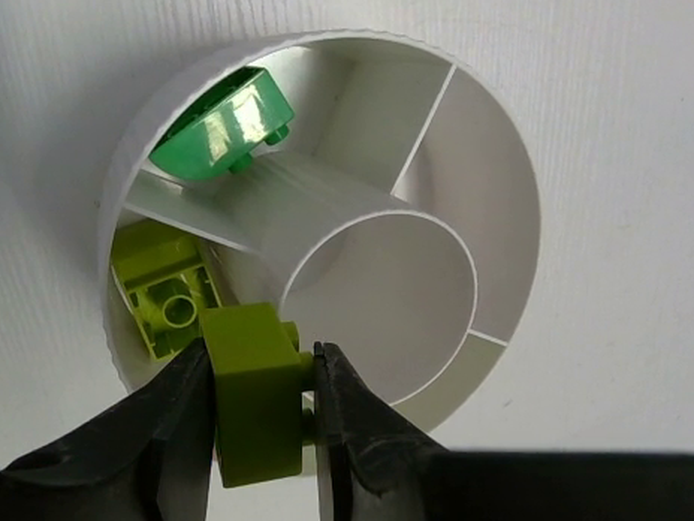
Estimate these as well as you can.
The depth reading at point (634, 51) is 32.0 centimeters.
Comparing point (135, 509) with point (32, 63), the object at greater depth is point (32, 63).
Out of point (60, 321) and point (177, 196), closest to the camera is point (177, 196).
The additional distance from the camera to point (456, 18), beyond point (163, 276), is 7.1 centimeters.
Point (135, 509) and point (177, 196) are 14.2 centimeters apart.
